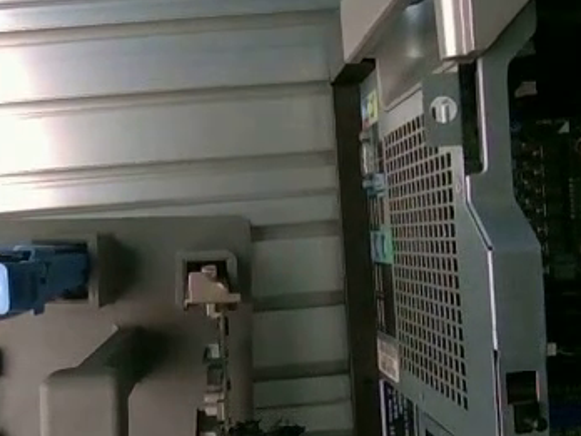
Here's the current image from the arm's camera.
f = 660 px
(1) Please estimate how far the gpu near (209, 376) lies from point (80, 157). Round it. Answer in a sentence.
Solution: The gpu near (209, 376) and point (80, 157) sit about 6in from each other.
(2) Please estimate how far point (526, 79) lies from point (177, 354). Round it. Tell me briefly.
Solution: Point (526, 79) and point (177, 354) sit about 9in from each other.
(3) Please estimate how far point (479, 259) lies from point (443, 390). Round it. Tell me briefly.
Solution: Point (479, 259) and point (443, 390) sit about 3in from each other.
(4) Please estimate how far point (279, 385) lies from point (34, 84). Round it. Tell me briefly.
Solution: Point (279, 385) and point (34, 84) sit about 9in from each other.
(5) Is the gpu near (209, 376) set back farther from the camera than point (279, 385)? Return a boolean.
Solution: False
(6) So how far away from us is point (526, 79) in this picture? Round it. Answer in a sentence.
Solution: Relative to the camera, point (526, 79) sits at a depth of 14in.
